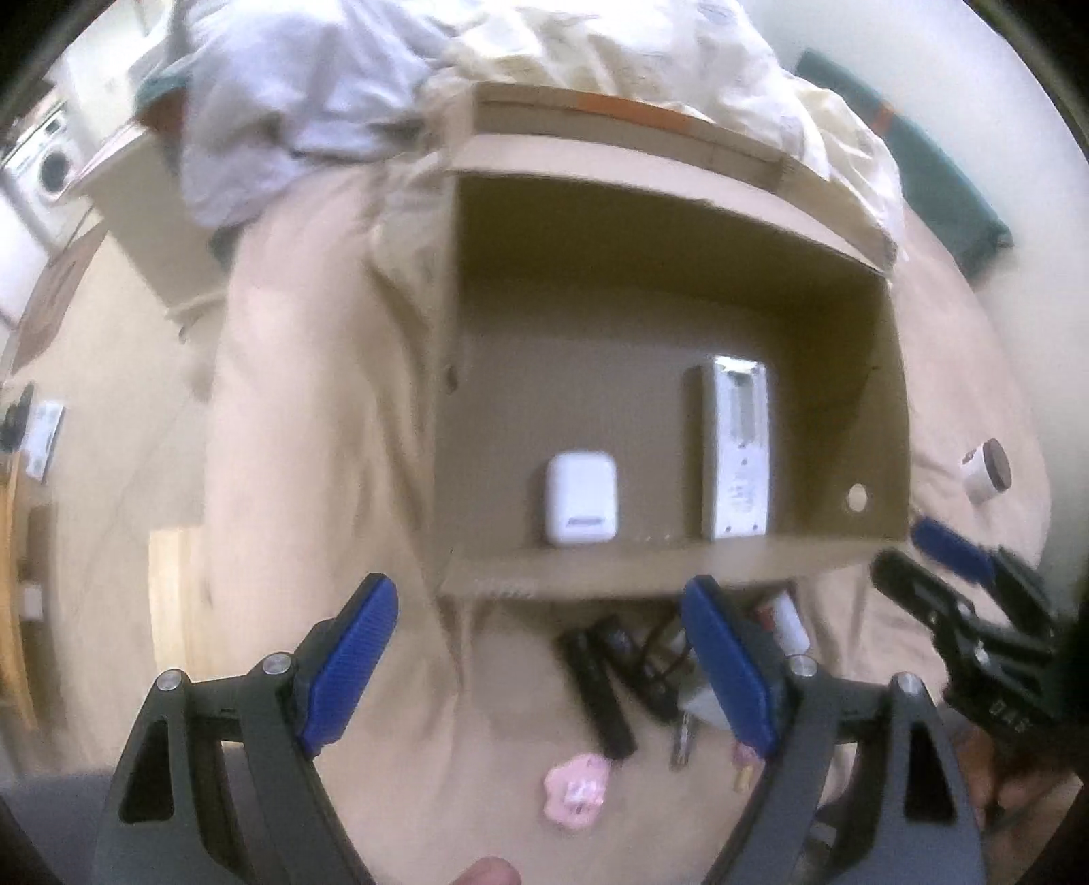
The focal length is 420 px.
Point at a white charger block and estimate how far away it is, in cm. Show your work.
Position in the image: (580, 483)
Opposite edges: (545, 498), (617, 498)
Size in the image = 617 - 545 = 72 px
True size ~ 4.2 cm
Depth = focal length * true size / size in the image = 420 * 4.2 / 72 = 24.5 cm
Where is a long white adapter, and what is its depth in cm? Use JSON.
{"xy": [735, 385], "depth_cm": 25.9}
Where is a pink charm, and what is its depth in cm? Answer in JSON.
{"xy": [576, 785], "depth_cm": 18.5}
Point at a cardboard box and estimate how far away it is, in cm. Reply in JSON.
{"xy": [621, 247], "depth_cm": 21.8}
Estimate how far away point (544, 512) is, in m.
0.251
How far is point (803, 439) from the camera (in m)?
0.284
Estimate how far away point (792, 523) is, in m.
0.273
